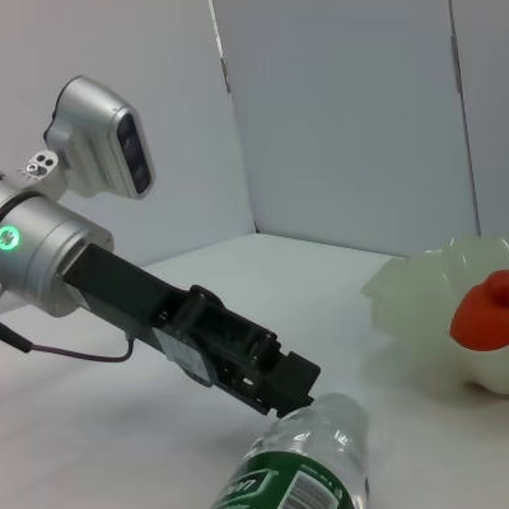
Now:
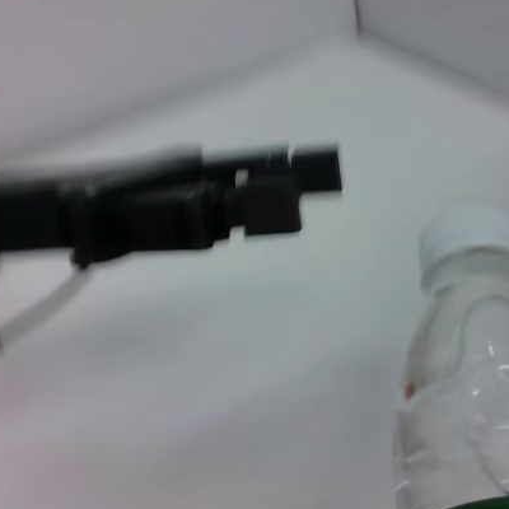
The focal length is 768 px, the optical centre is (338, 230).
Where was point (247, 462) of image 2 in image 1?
[122, 465]
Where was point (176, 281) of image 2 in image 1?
[82, 379]
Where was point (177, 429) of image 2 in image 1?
[68, 456]
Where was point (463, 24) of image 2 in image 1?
[331, 205]
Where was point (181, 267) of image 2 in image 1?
[88, 371]
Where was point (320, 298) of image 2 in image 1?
hidden
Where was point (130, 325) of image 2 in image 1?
[39, 407]
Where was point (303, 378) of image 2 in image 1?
[177, 416]
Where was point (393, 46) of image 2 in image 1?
[285, 236]
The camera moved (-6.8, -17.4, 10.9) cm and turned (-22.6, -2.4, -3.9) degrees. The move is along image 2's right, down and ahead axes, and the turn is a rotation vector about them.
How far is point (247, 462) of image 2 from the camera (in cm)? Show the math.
Same point in image 1: (122, 465)
Lens distortion: small
Corrected for the turn = (122, 465) rotated by (22.6, 2.4, 3.9) degrees = (159, 141)
Parallax in y = 141 - 462 = -321 px
Pixels from centre = 141 - 230 = -89 px
Depth = (focal length · move down - pixels from centre · move ahead) / parallax = (768 · (-17.4) - (-89) · 10.9) / (-321) = (-13363.2 - (-970.1)) / (-321) = -12393.1 / (-321) = 38.6 cm
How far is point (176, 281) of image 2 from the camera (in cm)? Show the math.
Same point in image 1: (82, 379)
Lens distortion: small
Corrected for the turn = (82, 379) rotated by (22.6, 2.4, 3.9) degrees = (117, 56)
Parallax in y = 56 - 281 = -225 px
Pixels from centre = 56 - 230 = -174 px
Depth = (focal length · move down - pixels from centre · move ahead) / parallax = (768 · (-17.4) - (-174) · 10.9) / (-225) = (-13363.2 - (-1896.6)) / (-225) = -11466.6 / (-225) = 51.0 cm
